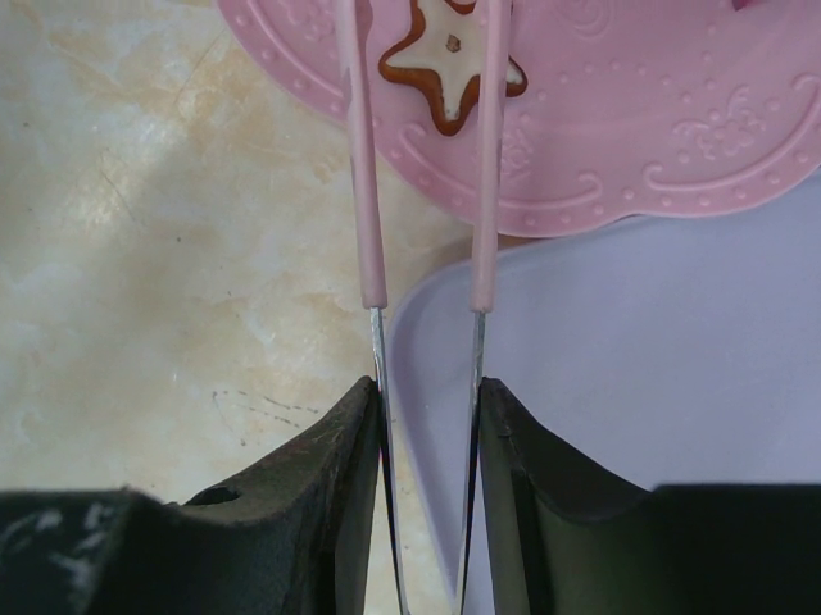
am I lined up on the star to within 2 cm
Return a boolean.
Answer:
False
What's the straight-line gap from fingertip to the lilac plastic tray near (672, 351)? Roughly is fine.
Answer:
Approximately 11 cm.
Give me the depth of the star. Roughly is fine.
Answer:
Approximately 18 cm.
